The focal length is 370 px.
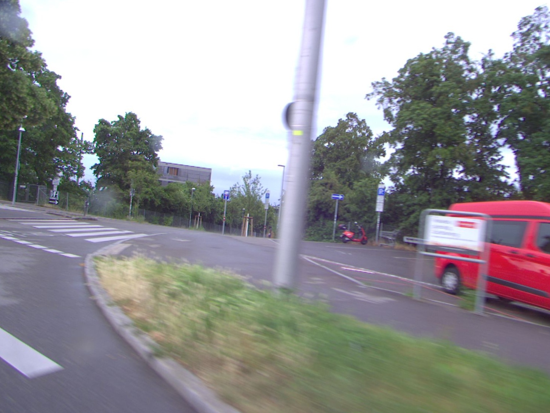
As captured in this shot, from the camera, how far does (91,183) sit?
1871 inches

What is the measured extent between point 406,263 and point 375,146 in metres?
29.0

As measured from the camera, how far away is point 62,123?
3560 cm

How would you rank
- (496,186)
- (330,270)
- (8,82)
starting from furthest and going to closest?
(496,186), (8,82), (330,270)

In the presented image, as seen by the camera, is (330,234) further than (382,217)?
Yes

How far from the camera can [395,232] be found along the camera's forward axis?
21348 millimetres

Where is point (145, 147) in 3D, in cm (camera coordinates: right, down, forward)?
(-1593, -703, 4771)

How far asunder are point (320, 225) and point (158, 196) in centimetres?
2692

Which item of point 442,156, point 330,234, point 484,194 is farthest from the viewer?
point 330,234

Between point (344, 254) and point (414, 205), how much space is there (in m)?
8.76

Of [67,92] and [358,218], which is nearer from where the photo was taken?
[358,218]

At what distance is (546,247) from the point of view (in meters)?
6.96

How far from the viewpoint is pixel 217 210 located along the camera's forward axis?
64.0 m

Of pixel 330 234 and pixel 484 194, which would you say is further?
pixel 330 234

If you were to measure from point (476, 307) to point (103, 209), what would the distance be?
138 feet

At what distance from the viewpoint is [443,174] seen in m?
21.4

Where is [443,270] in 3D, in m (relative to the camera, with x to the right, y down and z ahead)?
(4.40, 1.60, 9.36)

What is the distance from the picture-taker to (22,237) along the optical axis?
10484 mm

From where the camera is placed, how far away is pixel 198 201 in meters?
48.9

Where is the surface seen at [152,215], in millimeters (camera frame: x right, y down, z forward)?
(-14771, 1147, 46834)

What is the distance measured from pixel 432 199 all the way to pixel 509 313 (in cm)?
1386

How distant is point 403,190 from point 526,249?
17.1 metres

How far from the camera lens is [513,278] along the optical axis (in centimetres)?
723
